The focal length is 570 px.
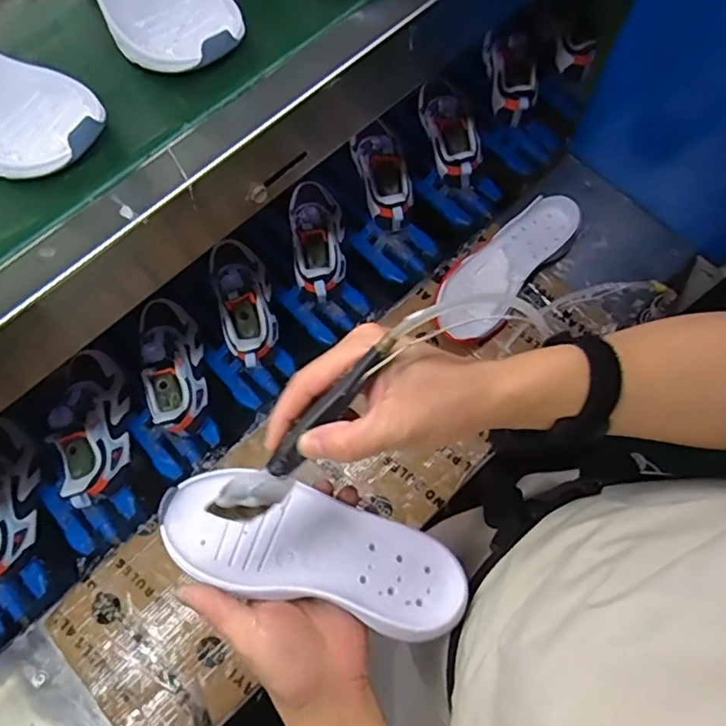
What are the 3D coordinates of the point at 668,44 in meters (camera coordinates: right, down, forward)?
(0.340, -0.353, 0.638)

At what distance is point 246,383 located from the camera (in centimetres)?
76.6

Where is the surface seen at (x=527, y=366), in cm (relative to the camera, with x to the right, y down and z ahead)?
(9.7, 0.2, 33.5)

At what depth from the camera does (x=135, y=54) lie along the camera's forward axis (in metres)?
0.420

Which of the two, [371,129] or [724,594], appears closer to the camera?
[724,594]

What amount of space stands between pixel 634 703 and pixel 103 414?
64.5cm

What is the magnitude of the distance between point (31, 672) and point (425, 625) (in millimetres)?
500

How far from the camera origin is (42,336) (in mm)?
729

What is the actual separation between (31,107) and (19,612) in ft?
1.899

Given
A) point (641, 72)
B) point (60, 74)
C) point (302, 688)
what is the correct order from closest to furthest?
point (302, 688), point (60, 74), point (641, 72)

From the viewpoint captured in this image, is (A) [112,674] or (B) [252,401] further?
(B) [252,401]

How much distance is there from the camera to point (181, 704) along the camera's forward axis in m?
0.604

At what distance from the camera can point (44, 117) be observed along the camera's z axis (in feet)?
1.313

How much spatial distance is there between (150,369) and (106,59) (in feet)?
1.138

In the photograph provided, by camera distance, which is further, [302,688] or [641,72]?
[641,72]

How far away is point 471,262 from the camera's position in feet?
2.401

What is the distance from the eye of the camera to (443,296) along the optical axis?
73.6cm

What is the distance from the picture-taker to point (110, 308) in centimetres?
75.1

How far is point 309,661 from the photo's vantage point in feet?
1.184

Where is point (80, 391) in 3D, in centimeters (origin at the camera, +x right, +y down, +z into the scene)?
(-36.0, 3.6, 71.9)

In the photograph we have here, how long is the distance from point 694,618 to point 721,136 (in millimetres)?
684

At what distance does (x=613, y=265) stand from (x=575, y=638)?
59.4 centimetres

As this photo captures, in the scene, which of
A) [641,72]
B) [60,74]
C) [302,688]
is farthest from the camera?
[641,72]
